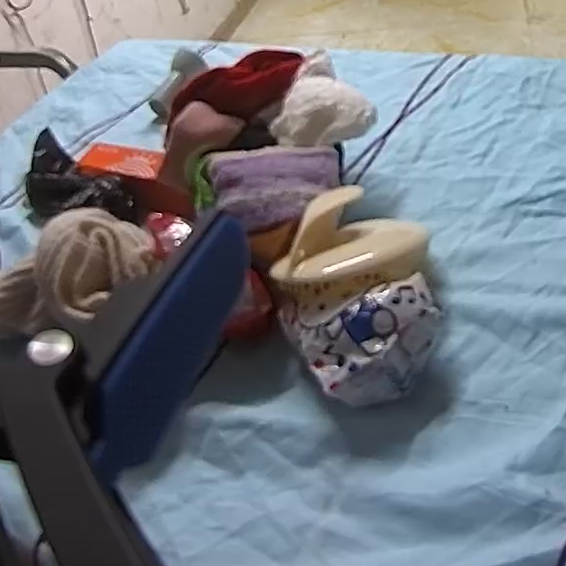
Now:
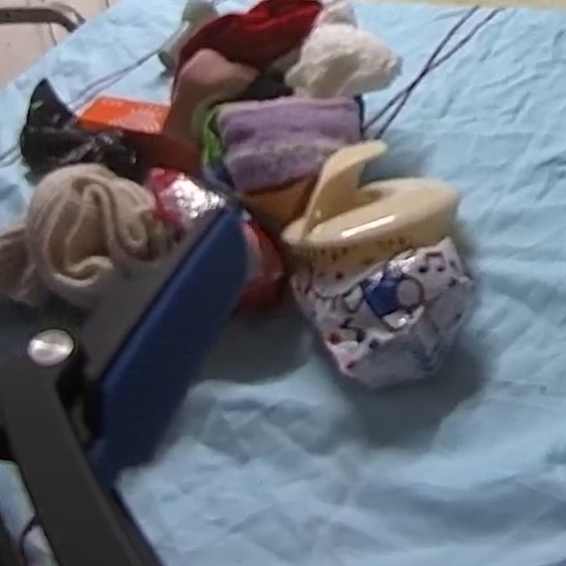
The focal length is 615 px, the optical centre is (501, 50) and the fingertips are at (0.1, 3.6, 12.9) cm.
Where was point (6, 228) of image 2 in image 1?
[13, 267]
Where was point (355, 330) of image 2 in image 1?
[336, 355]
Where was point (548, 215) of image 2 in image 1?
[512, 251]
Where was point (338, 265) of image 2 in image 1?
[320, 298]
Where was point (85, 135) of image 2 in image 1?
[85, 180]
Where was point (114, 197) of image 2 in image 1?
[117, 239]
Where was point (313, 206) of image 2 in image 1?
[297, 246]
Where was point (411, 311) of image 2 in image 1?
[386, 338]
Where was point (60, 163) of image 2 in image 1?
[63, 208]
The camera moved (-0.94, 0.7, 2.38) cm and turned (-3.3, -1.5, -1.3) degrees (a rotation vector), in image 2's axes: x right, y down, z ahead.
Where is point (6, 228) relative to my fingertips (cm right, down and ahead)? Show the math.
In image 1: (13, 267)
Lens distortion: too large to triangulate
Depth ~ 17.3 cm
Right of the camera ~ -19.3 cm
Down from the camera ~ 7.0 cm
Offset = (right, down, depth) - fingertips = (-19.3, 7.0, 17.3) - (0.1, 3.6, 12.9) = (-19.4, 3.4, 4.4) cm
Between the fingers? no
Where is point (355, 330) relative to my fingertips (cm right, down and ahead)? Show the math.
In image 1: (336, 355)
Lens distortion: too large to triangulate
Depth ~ 16.9 cm
Right of the camera ~ -4.5 cm
Down from the camera ~ 8.5 cm
Offset = (right, down, depth) - fingertips = (-4.5, 8.5, 16.9) - (0.1, 3.6, 12.9) = (-4.6, 4.9, 4.0) cm
Between the fingers? no
